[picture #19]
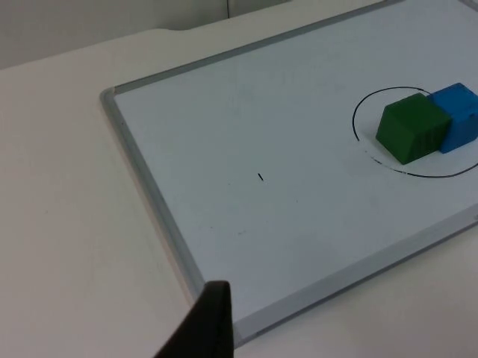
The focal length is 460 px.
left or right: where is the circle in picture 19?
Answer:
right
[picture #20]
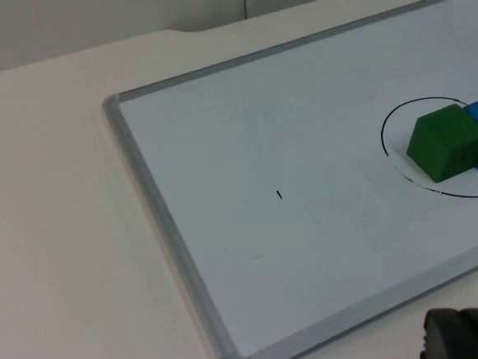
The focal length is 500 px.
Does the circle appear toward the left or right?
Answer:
right
